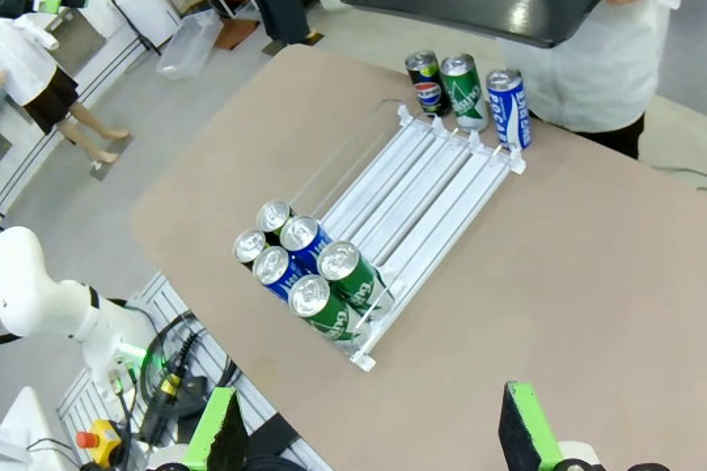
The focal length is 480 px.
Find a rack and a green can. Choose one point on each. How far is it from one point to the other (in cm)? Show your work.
Rack: pixel (422, 189), depth ≈ 72.8 cm
Green can: pixel (313, 302), depth ≈ 52.6 cm
Offset across the image ≈ 20.5 cm
Depth offset = 72.8 − 52.6 = 20.2 cm
Total distance = √(offset across the image² + depth offset²) = √(20.5² + 20.2²) = 28.8 cm
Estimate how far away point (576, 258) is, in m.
0.593
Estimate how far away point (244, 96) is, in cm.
105.7
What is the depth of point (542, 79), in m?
0.835
